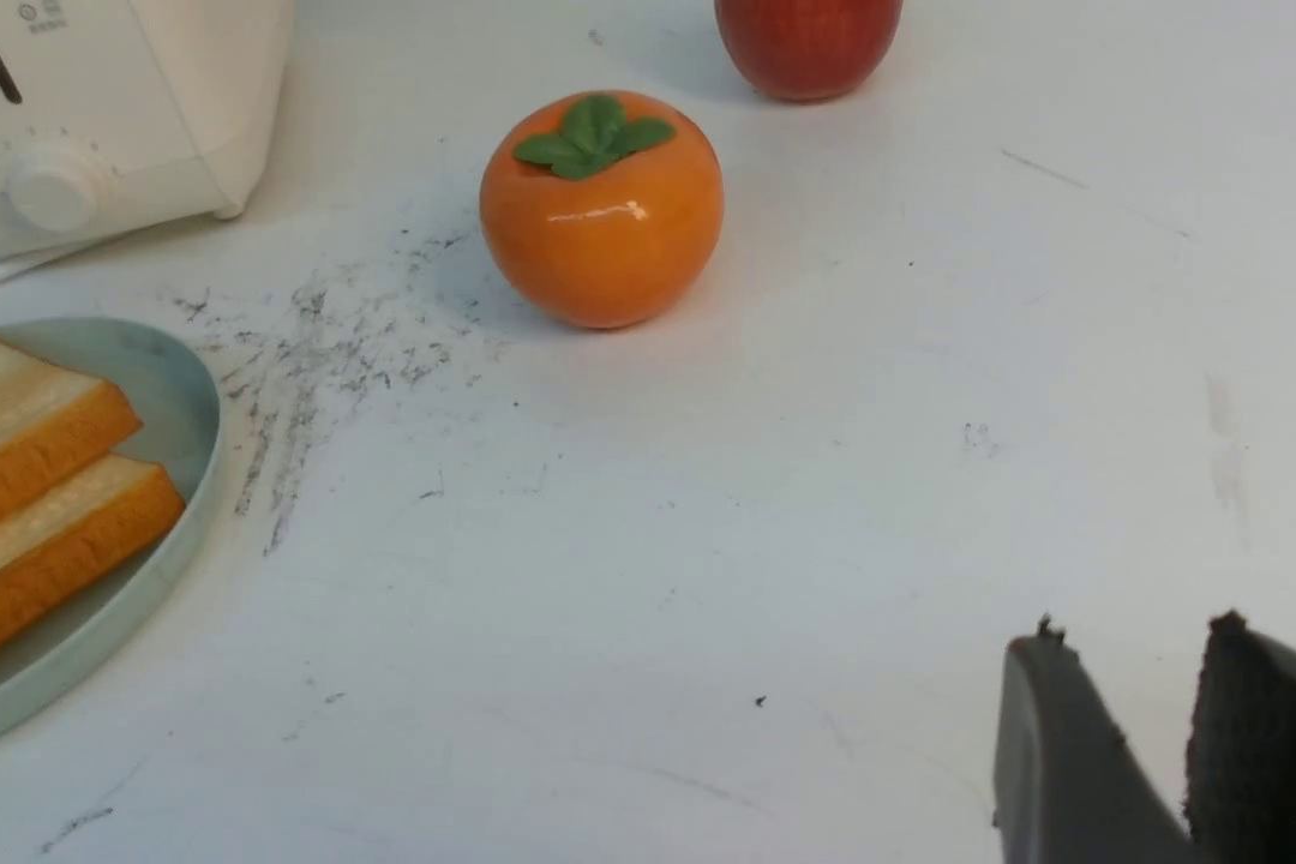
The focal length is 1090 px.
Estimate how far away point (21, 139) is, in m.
0.409
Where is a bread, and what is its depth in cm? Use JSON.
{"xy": [19, 418], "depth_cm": 25.4}
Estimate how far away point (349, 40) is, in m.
0.621
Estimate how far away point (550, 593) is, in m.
0.297
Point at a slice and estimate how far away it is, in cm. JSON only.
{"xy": [57, 544], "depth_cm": 28.5}
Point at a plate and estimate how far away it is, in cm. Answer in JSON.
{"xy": [111, 349], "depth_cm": 38.9}
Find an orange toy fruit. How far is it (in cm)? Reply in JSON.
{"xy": [601, 181], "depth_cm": 34.5}
